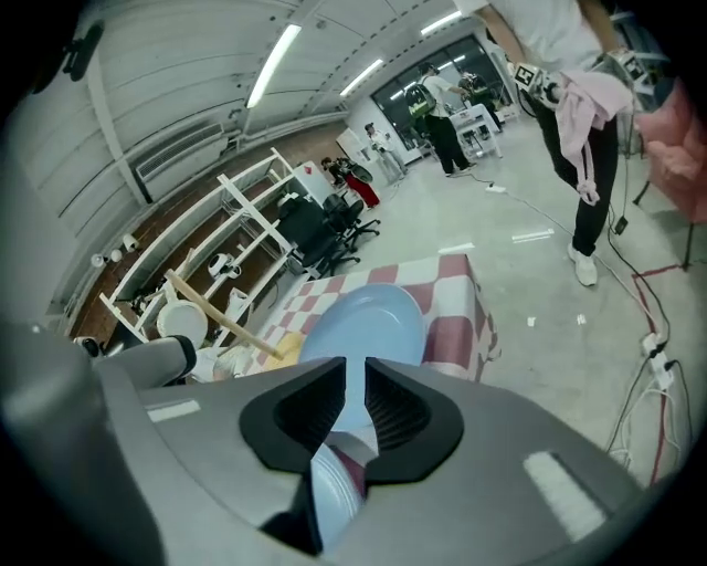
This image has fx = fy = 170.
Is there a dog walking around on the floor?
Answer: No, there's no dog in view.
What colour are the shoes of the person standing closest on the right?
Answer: White
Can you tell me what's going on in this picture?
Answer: A fisheye view from above a dark gripper shows blue dishes by a table with a checkered cloth, in a bright room with white shelves, office chairs and several people.
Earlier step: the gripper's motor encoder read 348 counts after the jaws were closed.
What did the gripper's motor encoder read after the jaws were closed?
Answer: The motor encoder read 348 counts.
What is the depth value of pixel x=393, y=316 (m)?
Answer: 0.27m
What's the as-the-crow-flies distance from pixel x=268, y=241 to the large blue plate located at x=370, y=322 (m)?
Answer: 2.75m
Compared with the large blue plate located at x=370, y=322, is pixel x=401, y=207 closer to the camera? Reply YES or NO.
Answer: NO
